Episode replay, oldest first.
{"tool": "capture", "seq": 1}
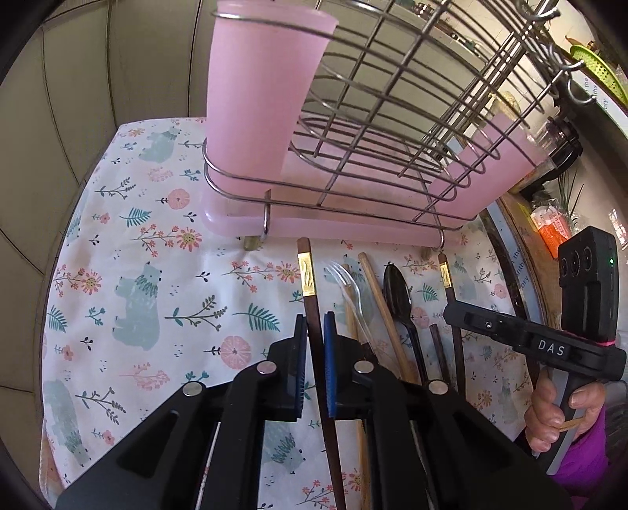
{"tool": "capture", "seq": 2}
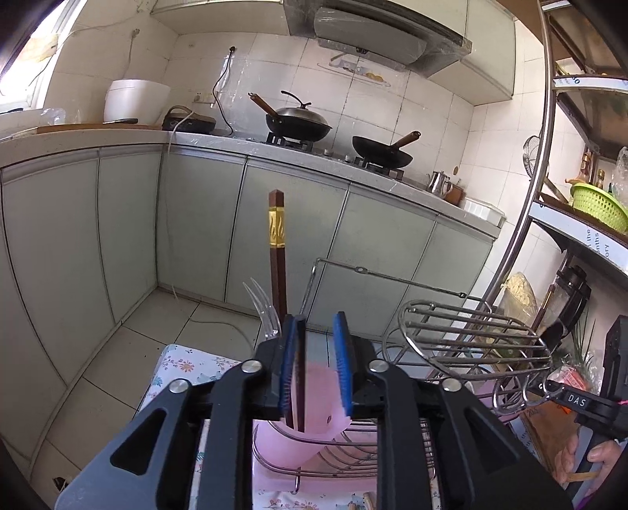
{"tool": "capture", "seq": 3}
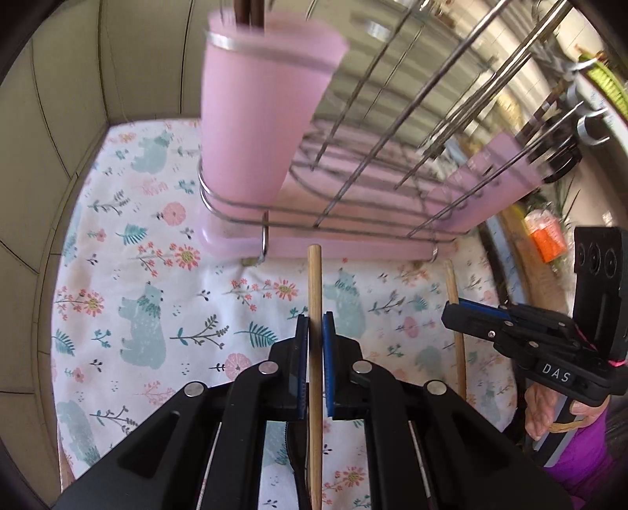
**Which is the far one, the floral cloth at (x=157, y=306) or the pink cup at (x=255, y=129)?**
Looks like the floral cloth.

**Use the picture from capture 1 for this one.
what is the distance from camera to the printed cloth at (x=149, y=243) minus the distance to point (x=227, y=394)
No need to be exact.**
0.09 m.

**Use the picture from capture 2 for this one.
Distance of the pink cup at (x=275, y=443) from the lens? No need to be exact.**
Roughly 0.13 m from the viewpoint.

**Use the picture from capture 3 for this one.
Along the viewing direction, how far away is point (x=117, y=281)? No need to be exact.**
0.14 m.

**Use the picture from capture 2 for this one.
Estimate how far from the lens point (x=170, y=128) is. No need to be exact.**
Roughly 0.85 m.

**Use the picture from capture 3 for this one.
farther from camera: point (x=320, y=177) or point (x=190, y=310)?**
Point (x=320, y=177) is further away.

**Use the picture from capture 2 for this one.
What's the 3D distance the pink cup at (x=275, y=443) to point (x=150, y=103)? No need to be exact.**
Around 1.20 m, point to point.

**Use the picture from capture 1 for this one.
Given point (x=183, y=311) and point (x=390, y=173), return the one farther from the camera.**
The farther one is point (x=390, y=173).

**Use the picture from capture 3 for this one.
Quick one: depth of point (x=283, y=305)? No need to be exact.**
That's 0.18 m.

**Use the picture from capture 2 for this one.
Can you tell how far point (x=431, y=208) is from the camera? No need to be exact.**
0.87 m, roughly.

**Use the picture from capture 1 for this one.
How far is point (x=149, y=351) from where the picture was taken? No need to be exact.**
I'd say 0.12 m.

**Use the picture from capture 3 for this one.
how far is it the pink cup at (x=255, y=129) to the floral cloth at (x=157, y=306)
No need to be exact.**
Estimated: 0.14 m.

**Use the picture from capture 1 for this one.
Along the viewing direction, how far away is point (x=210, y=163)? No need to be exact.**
Approximately 0.14 m.

